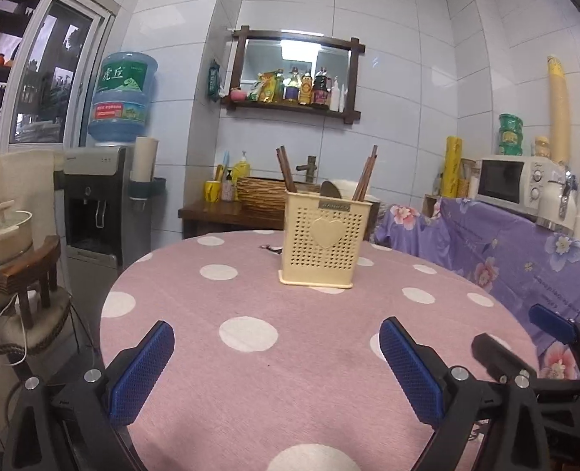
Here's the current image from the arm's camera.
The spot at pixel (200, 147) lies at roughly 113.1 centimetres from the camera.
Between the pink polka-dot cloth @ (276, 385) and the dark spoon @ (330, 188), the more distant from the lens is the dark spoon.
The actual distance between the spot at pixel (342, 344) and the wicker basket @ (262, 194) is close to 81.0 centimetres.
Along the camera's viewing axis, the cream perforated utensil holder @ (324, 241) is 41.8 centimetres out.
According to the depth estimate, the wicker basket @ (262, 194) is 101.4 centimetres from the camera.
